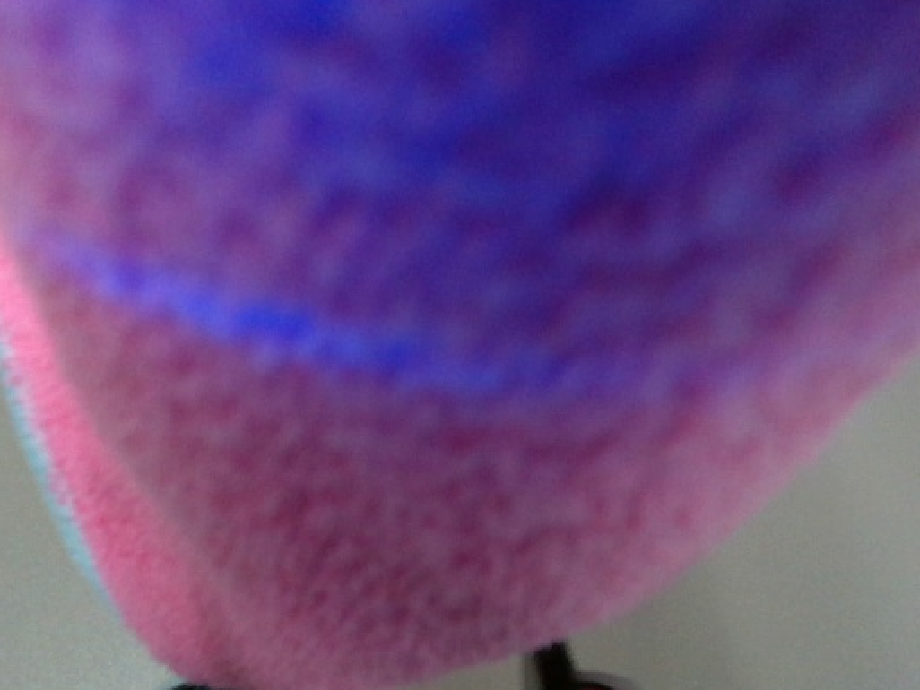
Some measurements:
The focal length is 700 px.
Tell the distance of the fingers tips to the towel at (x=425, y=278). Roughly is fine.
10cm.

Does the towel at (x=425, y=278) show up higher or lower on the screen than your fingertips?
Higher.

